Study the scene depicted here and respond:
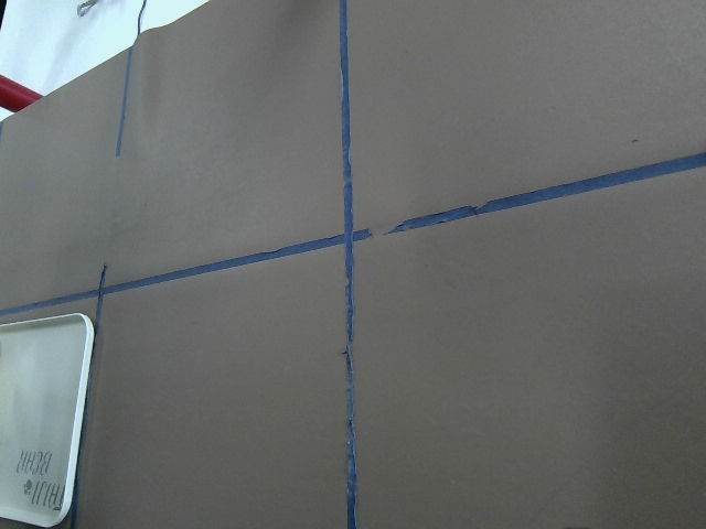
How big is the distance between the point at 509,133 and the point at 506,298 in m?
0.144

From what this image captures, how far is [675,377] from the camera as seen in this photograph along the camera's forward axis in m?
0.338

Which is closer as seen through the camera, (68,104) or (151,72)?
(151,72)

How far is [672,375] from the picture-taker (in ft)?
1.114

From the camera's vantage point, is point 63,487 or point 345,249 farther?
point 63,487

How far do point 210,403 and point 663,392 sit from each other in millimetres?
422

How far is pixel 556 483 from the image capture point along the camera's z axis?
360 mm

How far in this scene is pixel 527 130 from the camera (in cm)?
43.3

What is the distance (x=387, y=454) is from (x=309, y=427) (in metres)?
0.084

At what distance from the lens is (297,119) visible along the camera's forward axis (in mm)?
578

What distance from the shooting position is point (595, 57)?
416 mm

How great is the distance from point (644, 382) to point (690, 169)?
0.509 ft

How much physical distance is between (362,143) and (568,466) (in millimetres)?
343

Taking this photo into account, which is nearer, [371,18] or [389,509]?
[389,509]

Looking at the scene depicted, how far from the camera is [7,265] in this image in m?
0.860

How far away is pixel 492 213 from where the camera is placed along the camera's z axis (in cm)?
43.2

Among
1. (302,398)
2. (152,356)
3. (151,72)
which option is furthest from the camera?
(151,72)

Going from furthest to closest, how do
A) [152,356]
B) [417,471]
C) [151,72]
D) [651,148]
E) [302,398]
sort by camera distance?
1. [151,72]
2. [152,356]
3. [302,398]
4. [417,471]
5. [651,148]

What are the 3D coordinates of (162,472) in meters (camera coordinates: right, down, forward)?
(-0.211, 0.231, 0.561)

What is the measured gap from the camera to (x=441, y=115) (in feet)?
1.577

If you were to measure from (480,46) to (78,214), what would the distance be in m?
0.630

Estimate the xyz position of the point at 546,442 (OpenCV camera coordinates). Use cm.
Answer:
(13.9, 13.0, 37.0)

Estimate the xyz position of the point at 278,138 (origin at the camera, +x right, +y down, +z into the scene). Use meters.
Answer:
(-0.087, -0.144, 0.587)
